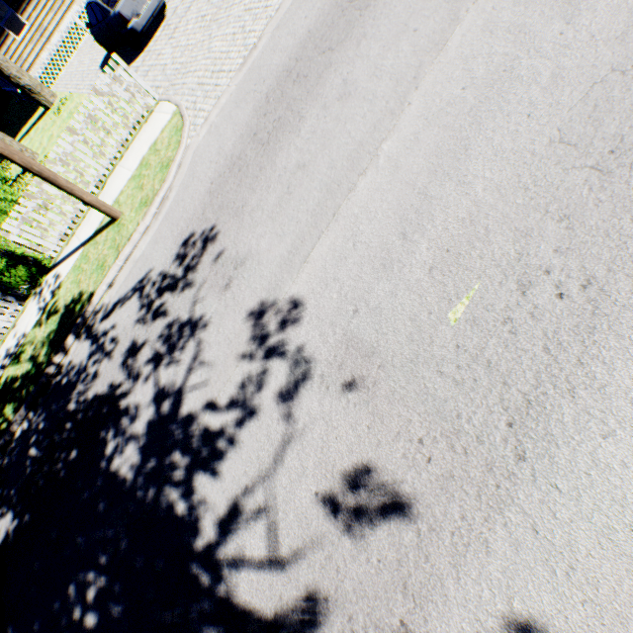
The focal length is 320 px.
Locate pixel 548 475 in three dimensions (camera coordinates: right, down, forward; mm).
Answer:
(1686, 1154, 2301)

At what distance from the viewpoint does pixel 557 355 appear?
2502mm

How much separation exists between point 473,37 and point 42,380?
375 inches

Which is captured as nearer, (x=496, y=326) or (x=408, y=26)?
(x=496, y=326)

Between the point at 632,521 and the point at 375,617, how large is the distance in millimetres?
1971

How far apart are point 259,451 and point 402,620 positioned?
1.91 metres

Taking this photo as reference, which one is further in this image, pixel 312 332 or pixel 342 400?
pixel 312 332

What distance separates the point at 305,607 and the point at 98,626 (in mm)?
3065

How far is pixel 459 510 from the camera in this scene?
2.49 metres

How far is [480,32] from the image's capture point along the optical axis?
3934mm

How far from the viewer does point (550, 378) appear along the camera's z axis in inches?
97.5

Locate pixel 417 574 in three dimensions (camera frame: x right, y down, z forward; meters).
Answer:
(0.80, 2.03, 2.49)

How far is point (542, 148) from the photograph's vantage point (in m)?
3.08

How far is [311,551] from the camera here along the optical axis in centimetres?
295

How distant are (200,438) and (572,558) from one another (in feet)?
12.3

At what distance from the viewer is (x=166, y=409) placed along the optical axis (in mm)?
4566

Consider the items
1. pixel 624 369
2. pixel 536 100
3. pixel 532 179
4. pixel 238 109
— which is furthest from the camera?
pixel 238 109

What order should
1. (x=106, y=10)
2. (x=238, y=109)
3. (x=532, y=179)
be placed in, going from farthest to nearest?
(x=106, y=10)
(x=238, y=109)
(x=532, y=179)

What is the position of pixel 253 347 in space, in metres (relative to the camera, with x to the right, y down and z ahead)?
(-0.82, 0.40, 4.11)

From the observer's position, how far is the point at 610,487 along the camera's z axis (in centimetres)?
213

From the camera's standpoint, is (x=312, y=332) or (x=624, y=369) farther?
(x=312, y=332)

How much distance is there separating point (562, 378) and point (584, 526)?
39.1 inches

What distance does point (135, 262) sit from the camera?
655 cm
